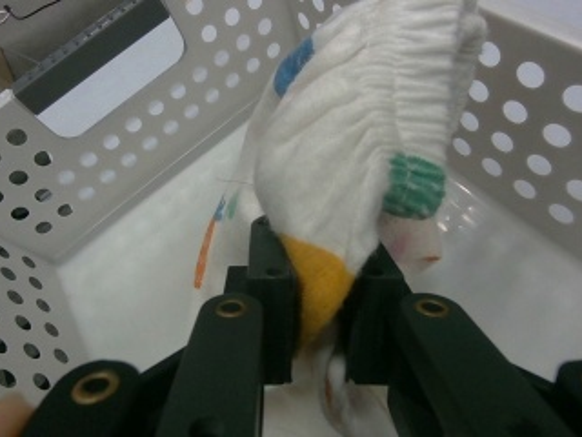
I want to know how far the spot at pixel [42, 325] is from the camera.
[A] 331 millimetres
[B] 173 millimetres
B

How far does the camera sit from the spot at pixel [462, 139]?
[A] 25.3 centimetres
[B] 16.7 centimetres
B

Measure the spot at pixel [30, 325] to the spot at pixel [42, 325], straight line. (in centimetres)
0.7 centimetres

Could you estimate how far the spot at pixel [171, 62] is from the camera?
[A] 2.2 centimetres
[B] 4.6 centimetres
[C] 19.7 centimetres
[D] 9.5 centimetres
C

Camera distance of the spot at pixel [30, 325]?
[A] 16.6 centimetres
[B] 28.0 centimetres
A

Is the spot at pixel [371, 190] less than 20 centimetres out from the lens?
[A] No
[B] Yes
B

